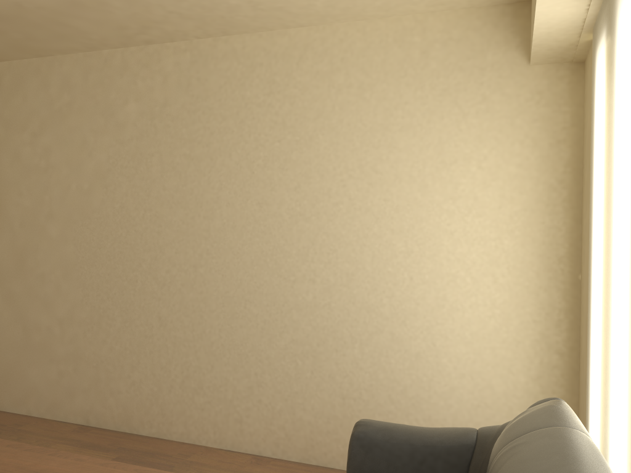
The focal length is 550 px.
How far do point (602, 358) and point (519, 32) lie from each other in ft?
6.80

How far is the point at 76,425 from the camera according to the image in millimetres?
4291

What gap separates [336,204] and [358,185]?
0.65 ft

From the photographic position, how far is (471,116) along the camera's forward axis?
3424 millimetres

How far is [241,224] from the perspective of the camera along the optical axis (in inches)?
155

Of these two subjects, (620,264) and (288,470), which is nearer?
(620,264)

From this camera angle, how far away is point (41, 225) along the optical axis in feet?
14.9

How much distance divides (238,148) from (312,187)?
0.65m

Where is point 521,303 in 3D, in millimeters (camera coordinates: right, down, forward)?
(1233, 404, 3270)

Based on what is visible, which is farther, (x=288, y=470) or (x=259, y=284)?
(x=259, y=284)

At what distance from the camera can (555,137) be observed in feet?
10.7

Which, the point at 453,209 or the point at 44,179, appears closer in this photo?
the point at 453,209

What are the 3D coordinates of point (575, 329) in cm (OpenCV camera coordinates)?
(151, 54, 317)

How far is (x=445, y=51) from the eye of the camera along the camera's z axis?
11.5 ft

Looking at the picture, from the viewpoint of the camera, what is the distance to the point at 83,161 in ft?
14.6

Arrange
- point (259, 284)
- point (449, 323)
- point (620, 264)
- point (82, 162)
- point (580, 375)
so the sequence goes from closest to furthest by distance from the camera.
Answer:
point (620, 264) → point (580, 375) → point (449, 323) → point (259, 284) → point (82, 162)

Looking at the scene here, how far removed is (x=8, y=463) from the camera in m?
2.26

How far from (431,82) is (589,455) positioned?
8.75ft

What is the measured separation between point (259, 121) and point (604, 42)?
2266 mm

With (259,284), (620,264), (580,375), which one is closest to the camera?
(620,264)

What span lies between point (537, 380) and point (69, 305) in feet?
11.5

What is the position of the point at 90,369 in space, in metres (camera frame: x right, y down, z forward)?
(-1.77, 1.05, 4.31)

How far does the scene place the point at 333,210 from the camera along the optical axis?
370cm
